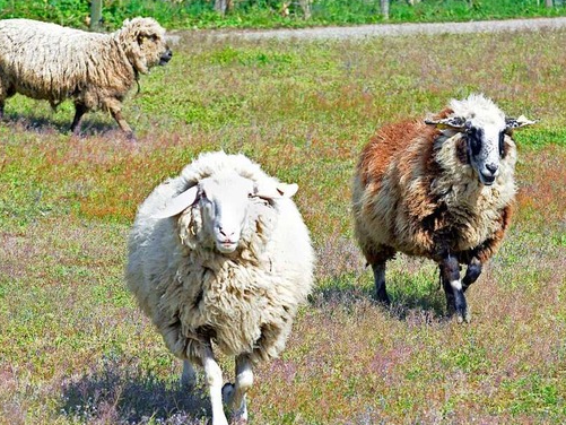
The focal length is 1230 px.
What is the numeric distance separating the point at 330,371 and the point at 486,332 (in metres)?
1.63

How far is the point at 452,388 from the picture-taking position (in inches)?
312

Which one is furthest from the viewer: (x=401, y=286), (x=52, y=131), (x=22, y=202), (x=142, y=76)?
(x=142, y=76)

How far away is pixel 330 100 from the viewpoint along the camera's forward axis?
768 inches

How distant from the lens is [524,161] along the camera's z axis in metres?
16.2

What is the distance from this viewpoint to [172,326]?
710cm

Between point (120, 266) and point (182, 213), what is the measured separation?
478cm

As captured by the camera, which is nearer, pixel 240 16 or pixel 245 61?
pixel 245 61

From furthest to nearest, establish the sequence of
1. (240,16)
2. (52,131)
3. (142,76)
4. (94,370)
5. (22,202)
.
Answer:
(240,16) → (142,76) → (52,131) → (22,202) → (94,370)

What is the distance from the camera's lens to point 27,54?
17088 mm

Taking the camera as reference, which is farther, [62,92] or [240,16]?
[240,16]

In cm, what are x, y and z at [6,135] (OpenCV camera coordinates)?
(-370, -103, 1636)

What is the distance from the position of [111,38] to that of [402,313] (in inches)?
340

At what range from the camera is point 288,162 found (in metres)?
15.8

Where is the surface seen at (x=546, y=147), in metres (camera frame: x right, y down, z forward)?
(3.64, -0.90, 17.07)

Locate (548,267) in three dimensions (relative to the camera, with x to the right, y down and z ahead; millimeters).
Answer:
(2439, 504, 11344)

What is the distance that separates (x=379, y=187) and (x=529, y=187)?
15.8 feet

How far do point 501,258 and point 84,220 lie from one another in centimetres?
454

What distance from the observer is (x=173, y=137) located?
55.5 ft

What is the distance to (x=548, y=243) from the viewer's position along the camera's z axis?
12.5m

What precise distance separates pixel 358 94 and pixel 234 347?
13.2 m

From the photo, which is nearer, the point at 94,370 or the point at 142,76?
the point at 94,370

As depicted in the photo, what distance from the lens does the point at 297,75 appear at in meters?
21.6
